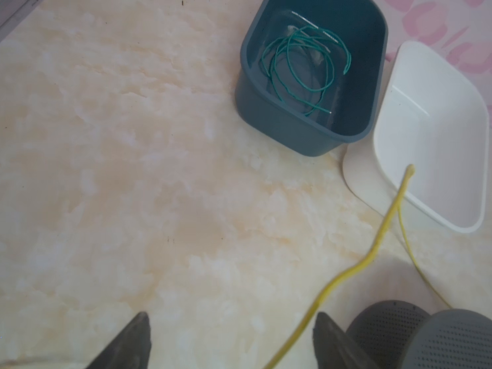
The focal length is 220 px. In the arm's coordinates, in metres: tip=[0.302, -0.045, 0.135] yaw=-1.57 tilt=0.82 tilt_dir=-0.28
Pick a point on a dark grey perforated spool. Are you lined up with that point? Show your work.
Dark grey perforated spool: at (464, 358)
Spot straight below the gripper: (189, 299)
Offset right in the picture ≈ 0.235 m
Offset up in the picture ≈ -0.047 m
Picture right, in the arm's axes = (cos(yaw), sin(yaw)) = (cos(-1.57), sin(-1.57)) = (0.001, -1.000)
Picture up, in the arm's axes = (-sin(yaw), cos(yaw)) = (1.000, 0.001)
Move = offset right · picture right + offset up · picture up = 0.235 · (0.001, -1.000) + (-0.047) · (1.000, 0.001) = (-0.047, -0.235) m
Goal = tip + move = (0.302, -0.045) + (-0.047, -0.235) = (0.255, -0.280) m
Distance to move = √((-0.047)² + (-0.235)²) = 0.240 m
Lined up (within 0.02 m)? 0.240 ≥ 0.02, so no
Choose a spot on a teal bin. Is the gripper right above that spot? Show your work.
Teal bin: at (312, 134)
Spot straight below the gripper: (189, 299)
Offset right in the picture ≈ 0.114 m
Offset up in the picture ≈ 0.152 m
Picture right, in the arm's axes = (cos(yaw), sin(yaw)) = (cos(-1.57), sin(-1.57)) = (0.001, -1.000)
Picture up, in the arm's axes = (-sin(yaw), cos(yaw)) = (1.000, 0.001)
Move = offset right · picture right + offset up · picture up = 0.114 · (0.001, -1.000) + 0.152 · (1.000, 0.001) = (0.152, -0.114) m
Goal = tip + move = (0.302, -0.045) + (0.152, -0.114) = (0.454, -0.159) m
Distance to move = √(0.152² + (-0.114)²) = 0.190 m
Lined up (within 0.02 m)? 0.190 ≥ 0.02, so no
